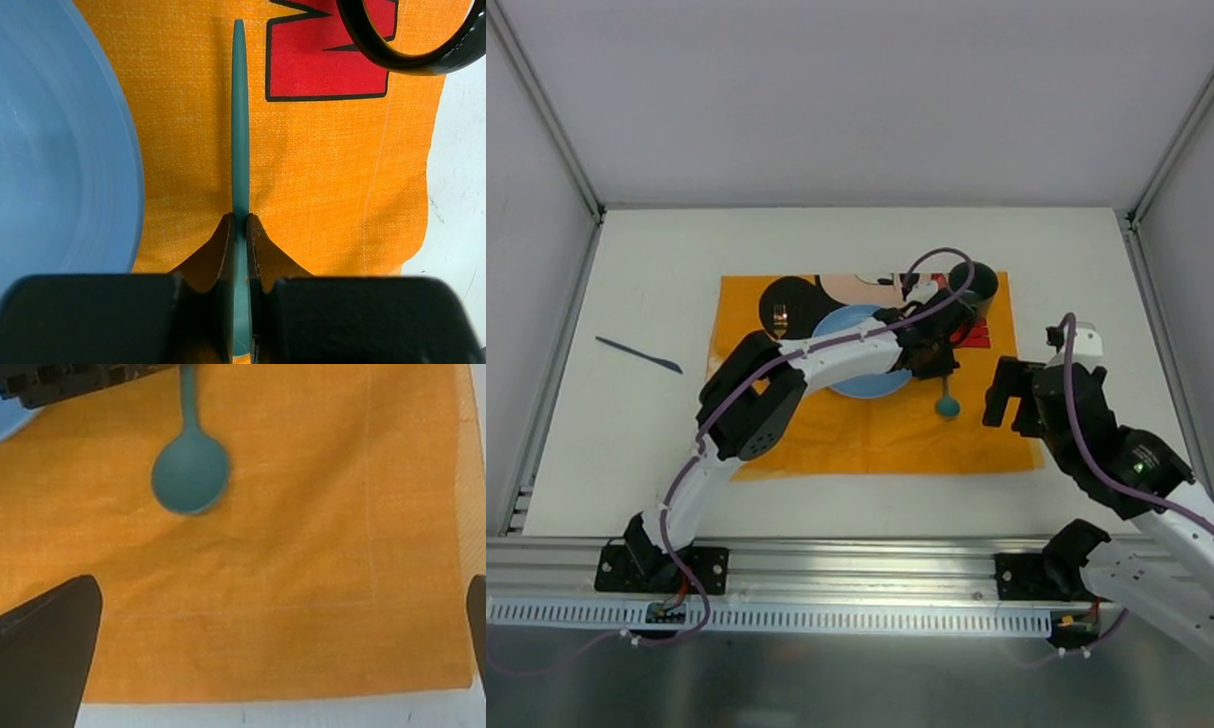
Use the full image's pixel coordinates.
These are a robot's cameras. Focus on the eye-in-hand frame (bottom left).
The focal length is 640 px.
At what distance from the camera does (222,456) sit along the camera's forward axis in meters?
0.339

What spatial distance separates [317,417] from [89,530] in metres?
0.137

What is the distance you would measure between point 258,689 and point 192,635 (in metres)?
0.043

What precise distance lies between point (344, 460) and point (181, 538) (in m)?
0.094

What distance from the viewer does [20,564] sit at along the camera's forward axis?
359 millimetres

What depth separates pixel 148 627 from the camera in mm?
340

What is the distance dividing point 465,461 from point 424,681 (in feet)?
0.365

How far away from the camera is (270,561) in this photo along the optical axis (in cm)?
33.0

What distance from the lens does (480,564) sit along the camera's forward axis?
0.312 meters

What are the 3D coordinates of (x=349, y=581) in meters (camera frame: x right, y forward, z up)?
(0.054, 0.323, -0.018)

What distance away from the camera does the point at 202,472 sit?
0.340m

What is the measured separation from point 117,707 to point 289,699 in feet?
0.303

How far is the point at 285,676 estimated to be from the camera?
326 mm

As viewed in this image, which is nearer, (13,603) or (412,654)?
(412,654)

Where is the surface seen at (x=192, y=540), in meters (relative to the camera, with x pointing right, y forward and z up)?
(-0.026, 0.340, 0.003)

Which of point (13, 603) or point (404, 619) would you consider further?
point (13, 603)

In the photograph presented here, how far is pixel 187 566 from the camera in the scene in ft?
1.110

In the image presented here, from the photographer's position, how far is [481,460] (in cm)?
31.6

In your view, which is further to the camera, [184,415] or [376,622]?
[184,415]

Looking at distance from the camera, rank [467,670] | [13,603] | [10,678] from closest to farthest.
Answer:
1. [10,678]
2. [467,670]
3. [13,603]

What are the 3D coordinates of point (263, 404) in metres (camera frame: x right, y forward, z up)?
(0.011, 0.339, 0.076)

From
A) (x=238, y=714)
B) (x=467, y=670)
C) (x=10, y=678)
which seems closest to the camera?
(x=10, y=678)

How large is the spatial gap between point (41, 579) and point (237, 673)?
11.9 centimetres
